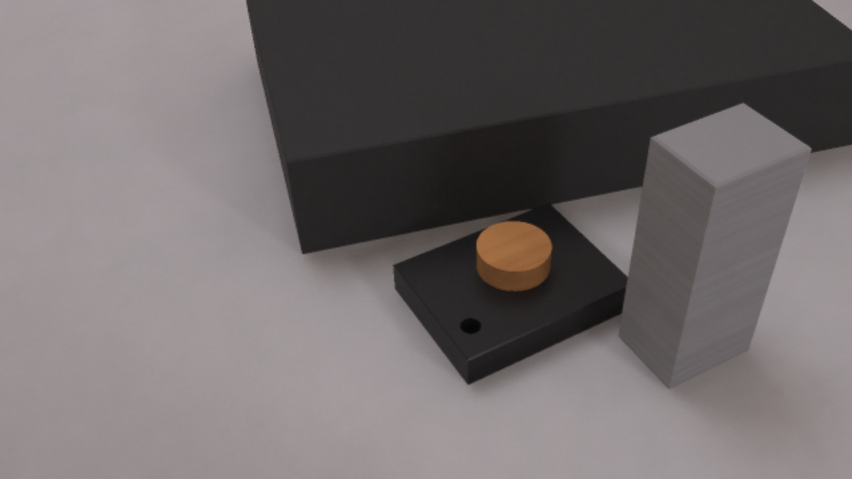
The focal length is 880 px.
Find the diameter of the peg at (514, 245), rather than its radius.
Approx. 3 cm.
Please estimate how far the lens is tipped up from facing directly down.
Approx. 48°.
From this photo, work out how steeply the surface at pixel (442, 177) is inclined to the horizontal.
Approx. 90°.
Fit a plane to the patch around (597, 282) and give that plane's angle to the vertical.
Approx. 90°.
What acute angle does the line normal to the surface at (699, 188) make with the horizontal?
Approx. 0°.
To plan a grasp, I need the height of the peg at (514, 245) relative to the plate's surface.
Approx. 1 cm.
